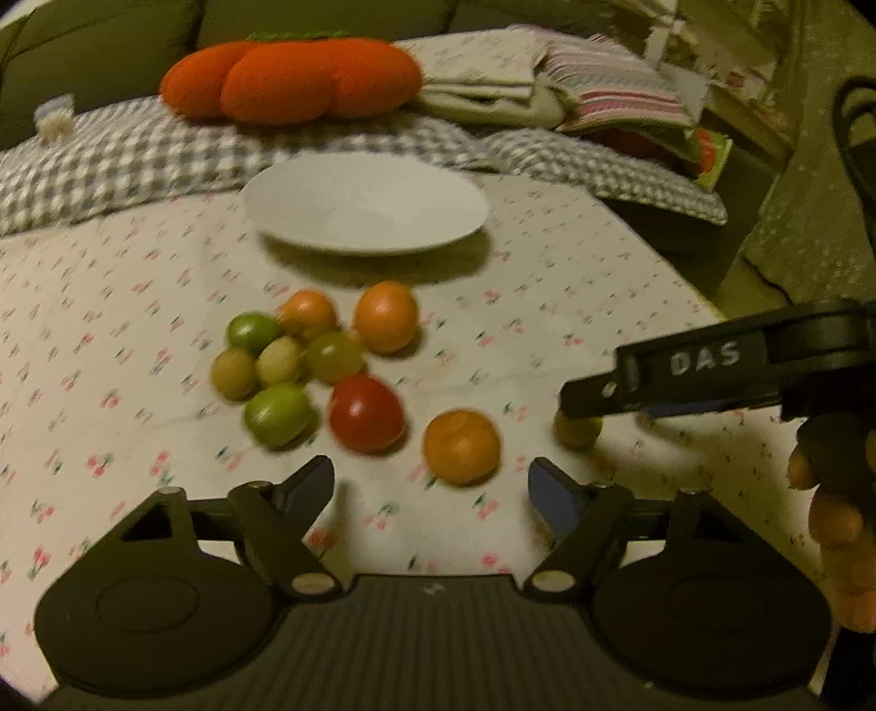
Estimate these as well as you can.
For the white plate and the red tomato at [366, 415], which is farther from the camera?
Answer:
The white plate.
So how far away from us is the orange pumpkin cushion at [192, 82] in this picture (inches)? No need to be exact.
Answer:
13 inches.
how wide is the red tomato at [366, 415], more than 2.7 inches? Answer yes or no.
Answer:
No.
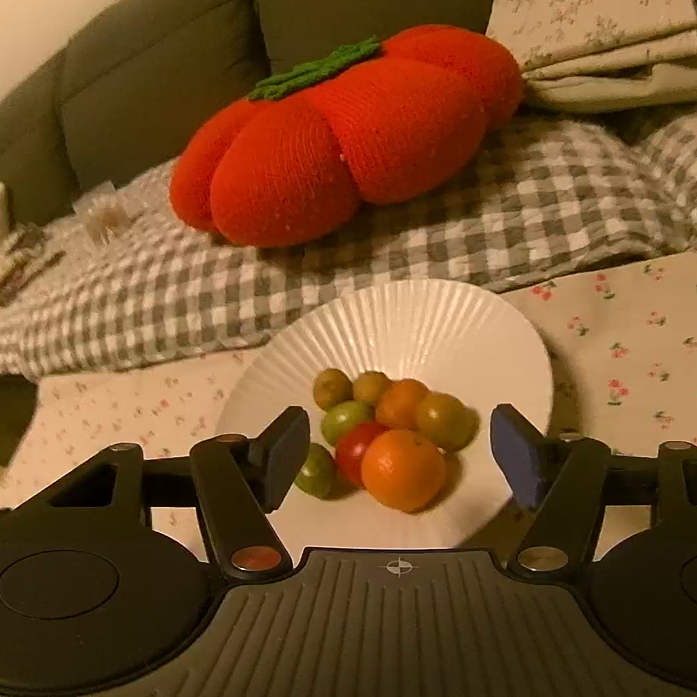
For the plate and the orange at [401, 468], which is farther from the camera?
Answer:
The plate.
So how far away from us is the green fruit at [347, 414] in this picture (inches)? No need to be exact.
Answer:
12 inches.
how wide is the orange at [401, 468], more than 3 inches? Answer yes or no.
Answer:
No.
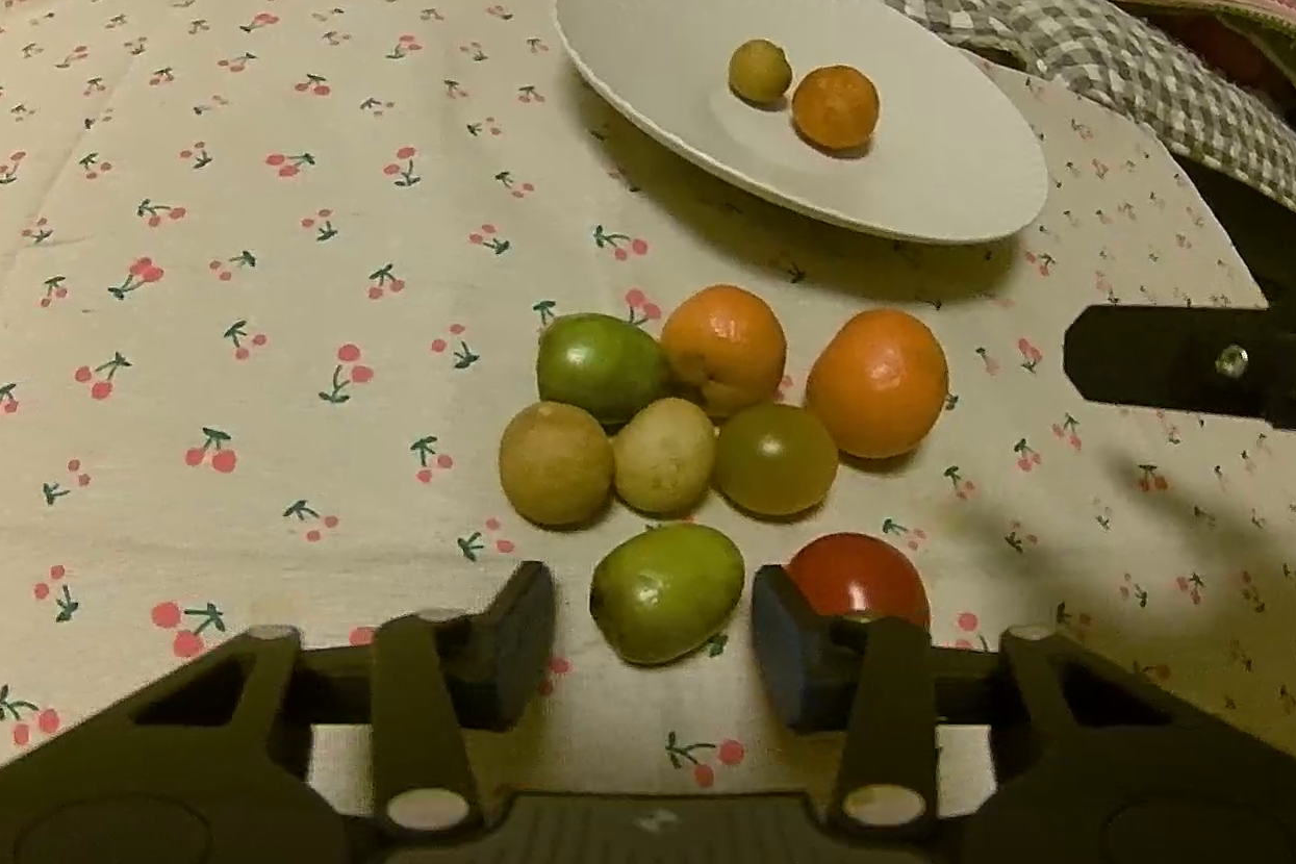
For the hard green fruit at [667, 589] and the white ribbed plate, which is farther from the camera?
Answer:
The white ribbed plate.
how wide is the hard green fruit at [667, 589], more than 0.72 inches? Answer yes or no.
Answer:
Yes.
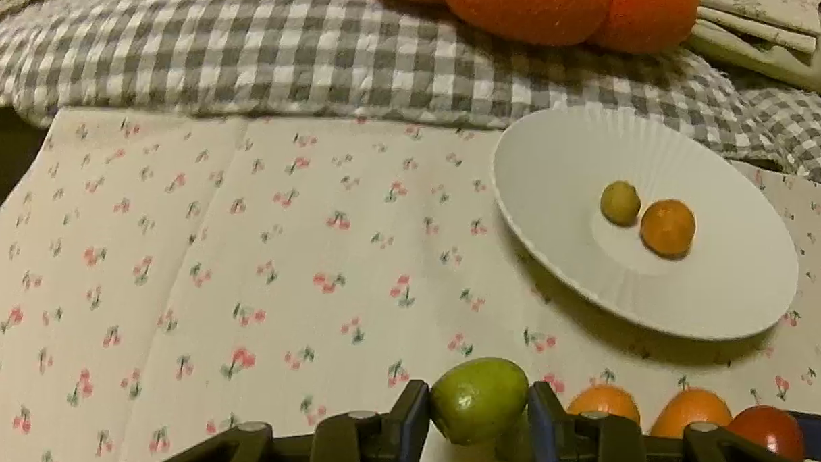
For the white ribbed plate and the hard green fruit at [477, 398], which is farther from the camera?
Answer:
The white ribbed plate.
